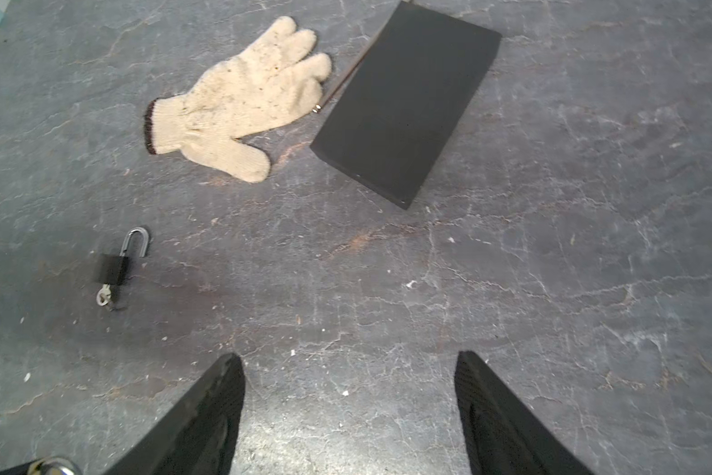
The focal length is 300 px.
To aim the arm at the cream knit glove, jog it 9 cm left and 4 cm up.
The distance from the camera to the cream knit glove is 33 cm.
